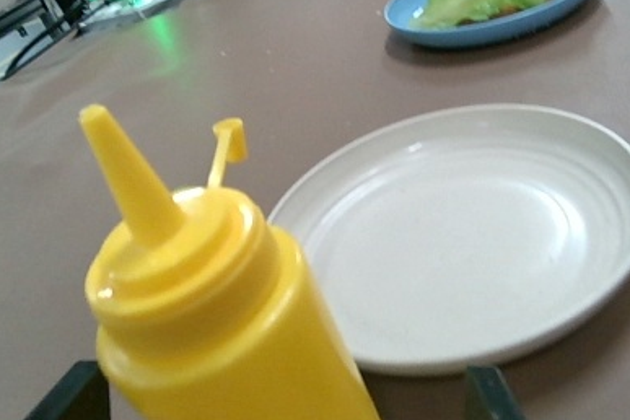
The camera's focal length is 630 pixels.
In the left-right direction, the yellow squeeze bottle at pixel (240, 360) is displaced from the claw by 0.7 cm to the left.
Judging by the wrist camera, the tool tip reaches alignment with the yellow squeeze bottle at pixel (240, 360) by moving up.
The range from the camera to the yellow squeeze bottle at pixel (240, 360) is 11.8 cm.
